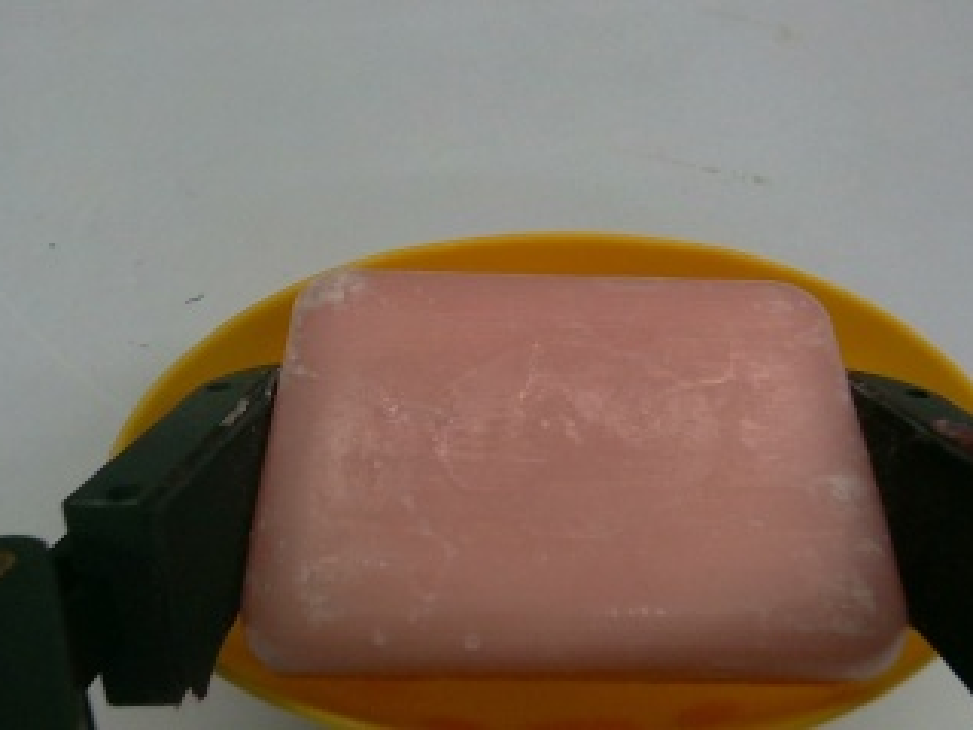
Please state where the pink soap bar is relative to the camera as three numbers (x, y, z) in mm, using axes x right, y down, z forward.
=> (9, 15, 74)
